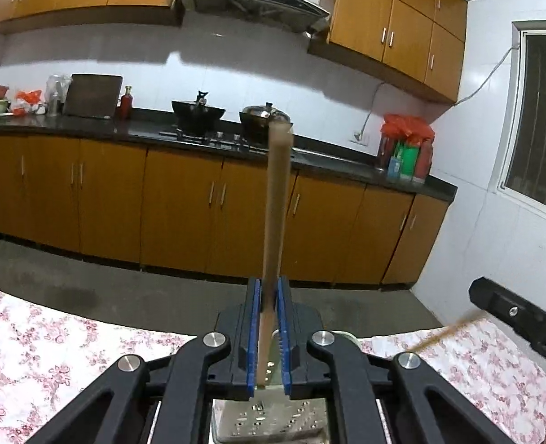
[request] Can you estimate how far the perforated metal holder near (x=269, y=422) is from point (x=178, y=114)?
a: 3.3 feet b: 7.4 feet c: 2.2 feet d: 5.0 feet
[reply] d
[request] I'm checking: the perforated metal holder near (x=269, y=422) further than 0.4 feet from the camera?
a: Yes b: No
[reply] a
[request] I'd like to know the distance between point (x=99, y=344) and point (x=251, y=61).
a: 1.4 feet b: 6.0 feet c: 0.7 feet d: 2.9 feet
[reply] b
